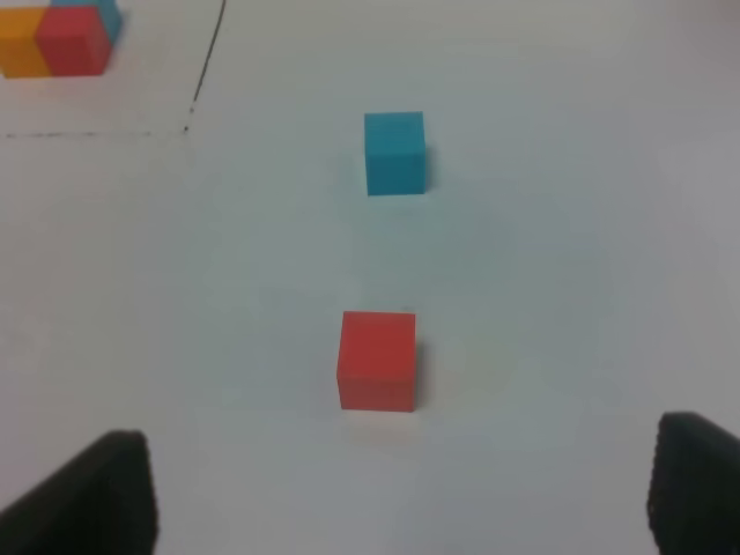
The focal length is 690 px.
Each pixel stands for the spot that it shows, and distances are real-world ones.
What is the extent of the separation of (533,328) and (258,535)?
18.6 cm

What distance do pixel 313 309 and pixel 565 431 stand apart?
0.515 ft

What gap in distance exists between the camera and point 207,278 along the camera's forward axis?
0.433m

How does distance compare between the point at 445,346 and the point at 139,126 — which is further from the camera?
the point at 139,126

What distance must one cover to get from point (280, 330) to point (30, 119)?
0.285 m

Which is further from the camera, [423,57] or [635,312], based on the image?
[423,57]

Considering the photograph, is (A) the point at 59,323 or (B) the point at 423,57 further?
(B) the point at 423,57

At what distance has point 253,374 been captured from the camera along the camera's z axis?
0.390 m

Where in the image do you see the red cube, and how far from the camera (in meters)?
[378,360], 0.347 meters

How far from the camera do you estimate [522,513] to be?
1.101ft

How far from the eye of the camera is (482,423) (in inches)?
14.35

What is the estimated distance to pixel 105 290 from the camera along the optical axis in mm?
431

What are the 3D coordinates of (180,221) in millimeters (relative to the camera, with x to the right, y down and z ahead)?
(-124, -40, 463)

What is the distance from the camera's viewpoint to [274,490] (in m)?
0.349

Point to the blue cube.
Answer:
[393, 152]

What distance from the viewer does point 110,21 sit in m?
0.579

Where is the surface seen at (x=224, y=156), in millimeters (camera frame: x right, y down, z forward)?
(-102, -90, 499)

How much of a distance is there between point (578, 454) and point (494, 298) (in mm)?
102

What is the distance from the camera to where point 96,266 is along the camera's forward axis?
443 millimetres
